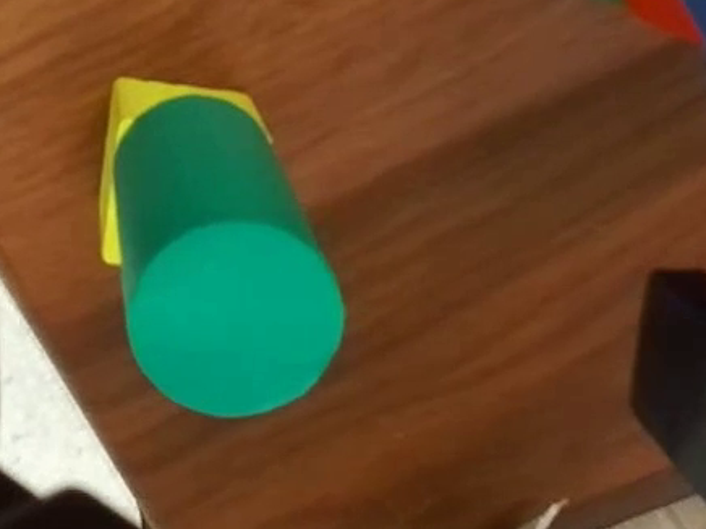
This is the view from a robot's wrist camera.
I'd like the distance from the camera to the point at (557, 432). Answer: 0.283 m
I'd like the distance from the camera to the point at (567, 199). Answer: 0.259 m
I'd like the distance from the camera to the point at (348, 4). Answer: 0.233 m
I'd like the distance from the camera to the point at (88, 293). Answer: 0.246 m
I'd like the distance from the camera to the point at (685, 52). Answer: 0.252 m
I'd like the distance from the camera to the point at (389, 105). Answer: 0.243 m
